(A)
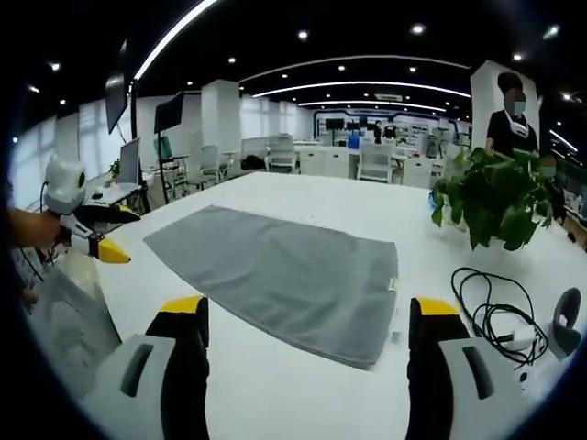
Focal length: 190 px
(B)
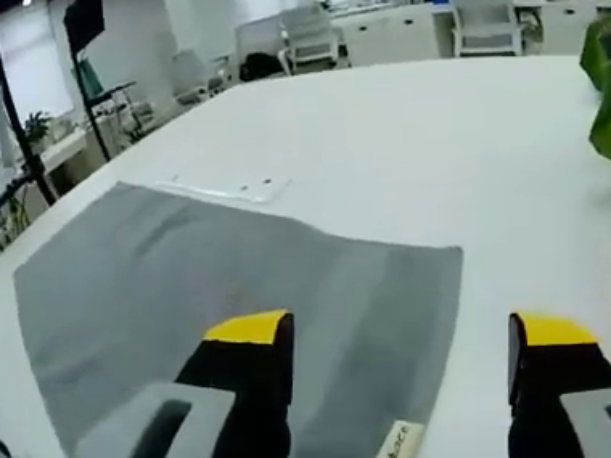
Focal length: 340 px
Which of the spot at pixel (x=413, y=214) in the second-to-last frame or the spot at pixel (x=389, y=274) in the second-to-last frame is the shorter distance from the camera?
spot at pixel (x=389, y=274) in the second-to-last frame

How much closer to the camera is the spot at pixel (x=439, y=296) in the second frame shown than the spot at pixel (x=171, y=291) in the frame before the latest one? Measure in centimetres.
8.9

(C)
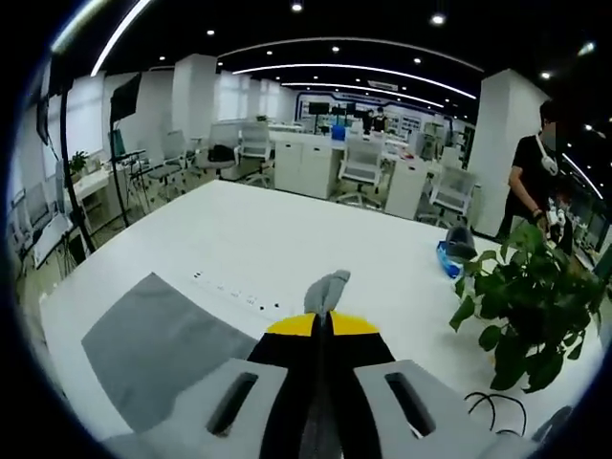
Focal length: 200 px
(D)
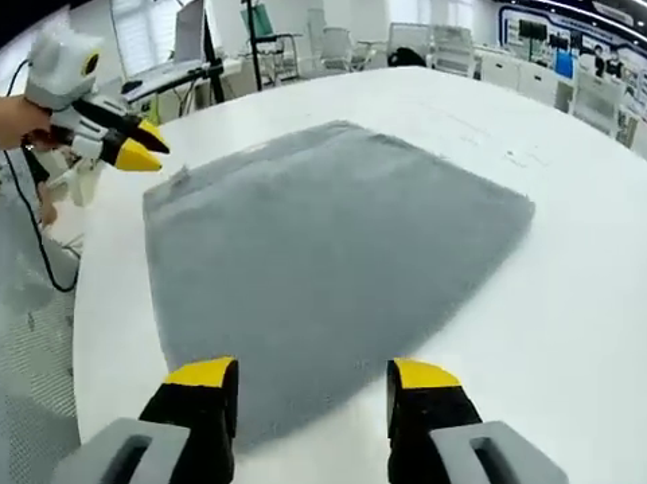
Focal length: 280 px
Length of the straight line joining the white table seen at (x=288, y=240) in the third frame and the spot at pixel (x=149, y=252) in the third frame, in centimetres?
47.1

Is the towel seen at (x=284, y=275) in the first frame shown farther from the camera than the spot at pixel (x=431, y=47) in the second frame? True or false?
False.

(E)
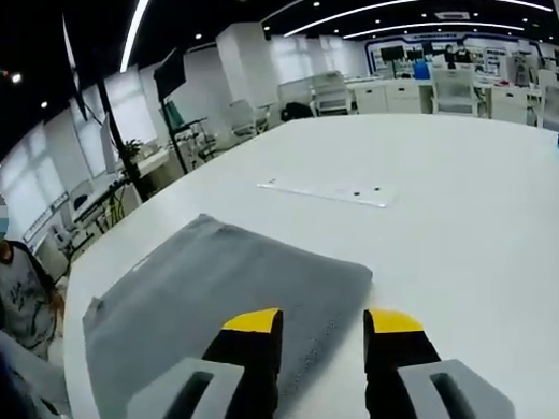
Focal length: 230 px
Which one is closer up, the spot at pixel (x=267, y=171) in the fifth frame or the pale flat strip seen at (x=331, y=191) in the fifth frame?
pale flat strip seen at (x=331, y=191) in the fifth frame

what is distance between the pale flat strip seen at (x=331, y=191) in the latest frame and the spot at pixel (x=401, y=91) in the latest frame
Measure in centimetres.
232.1

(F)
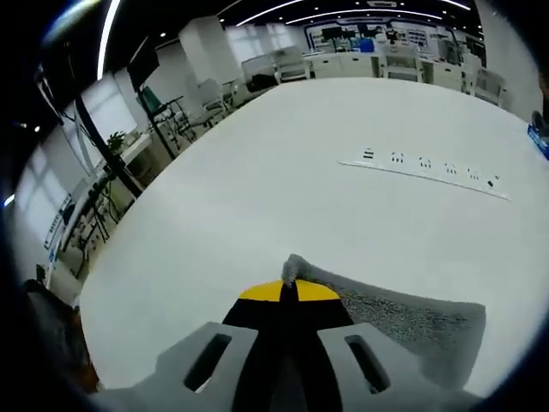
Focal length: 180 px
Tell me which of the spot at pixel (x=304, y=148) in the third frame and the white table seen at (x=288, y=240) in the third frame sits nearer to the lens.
white table seen at (x=288, y=240) in the third frame

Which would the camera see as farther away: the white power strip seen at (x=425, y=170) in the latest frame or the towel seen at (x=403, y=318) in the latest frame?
white power strip

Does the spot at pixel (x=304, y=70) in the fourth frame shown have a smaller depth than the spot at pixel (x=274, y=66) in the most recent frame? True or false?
False.

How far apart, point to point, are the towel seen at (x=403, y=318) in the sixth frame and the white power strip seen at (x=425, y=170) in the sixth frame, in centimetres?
19.1

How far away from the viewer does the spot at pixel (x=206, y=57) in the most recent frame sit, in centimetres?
261.2

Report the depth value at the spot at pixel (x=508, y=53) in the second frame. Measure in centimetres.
176.5

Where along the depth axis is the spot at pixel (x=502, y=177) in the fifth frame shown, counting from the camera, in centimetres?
24.2

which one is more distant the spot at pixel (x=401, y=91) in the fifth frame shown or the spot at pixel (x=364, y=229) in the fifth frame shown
spot at pixel (x=401, y=91) in the fifth frame shown

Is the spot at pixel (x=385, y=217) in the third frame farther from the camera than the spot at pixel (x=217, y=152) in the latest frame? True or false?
True.

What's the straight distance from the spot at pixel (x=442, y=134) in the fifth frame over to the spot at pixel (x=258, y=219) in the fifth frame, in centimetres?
50.6

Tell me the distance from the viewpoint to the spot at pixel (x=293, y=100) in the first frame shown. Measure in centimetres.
564.2

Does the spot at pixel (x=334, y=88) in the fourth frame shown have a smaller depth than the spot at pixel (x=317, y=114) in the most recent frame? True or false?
False.

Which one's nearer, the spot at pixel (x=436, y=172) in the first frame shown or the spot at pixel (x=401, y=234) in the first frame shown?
spot at pixel (x=401, y=234) in the first frame shown

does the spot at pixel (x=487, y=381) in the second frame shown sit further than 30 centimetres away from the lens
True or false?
False.

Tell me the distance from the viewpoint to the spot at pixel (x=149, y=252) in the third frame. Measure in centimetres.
47.9

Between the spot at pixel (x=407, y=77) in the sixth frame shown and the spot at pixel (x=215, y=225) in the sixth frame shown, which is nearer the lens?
spot at pixel (x=215, y=225) in the sixth frame shown

